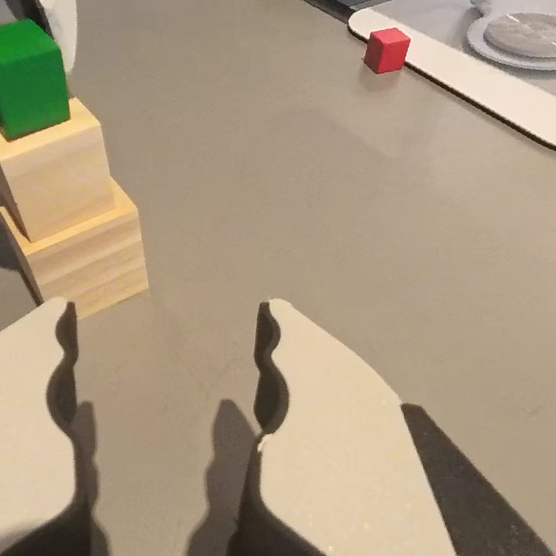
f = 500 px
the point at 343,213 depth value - 29.5 cm.
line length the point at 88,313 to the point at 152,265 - 4.4 cm.
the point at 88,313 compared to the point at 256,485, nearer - The point at 256,485.
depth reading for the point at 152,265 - 25.5 cm.
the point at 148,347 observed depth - 22.0 cm.
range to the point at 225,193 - 30.0 cm.
